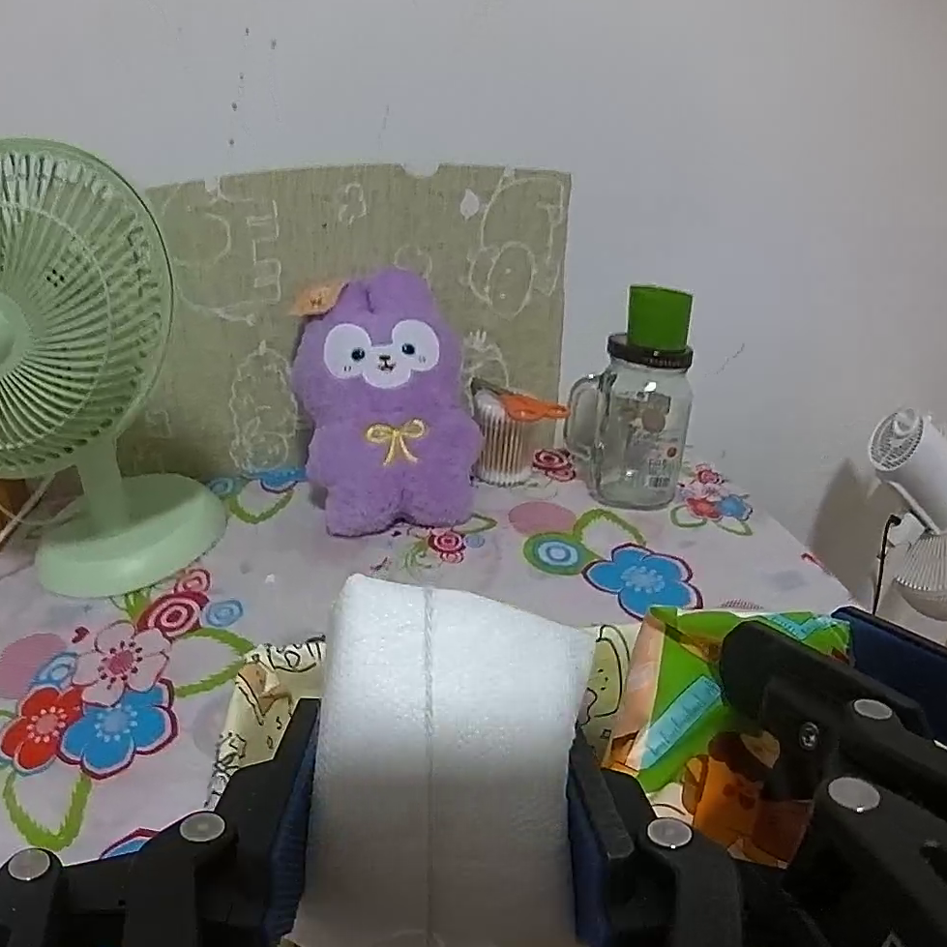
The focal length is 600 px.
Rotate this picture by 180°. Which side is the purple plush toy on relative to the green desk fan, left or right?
left

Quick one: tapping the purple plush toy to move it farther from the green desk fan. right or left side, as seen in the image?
left

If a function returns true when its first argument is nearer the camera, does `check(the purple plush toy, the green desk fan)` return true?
no

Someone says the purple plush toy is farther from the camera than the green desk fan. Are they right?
yes

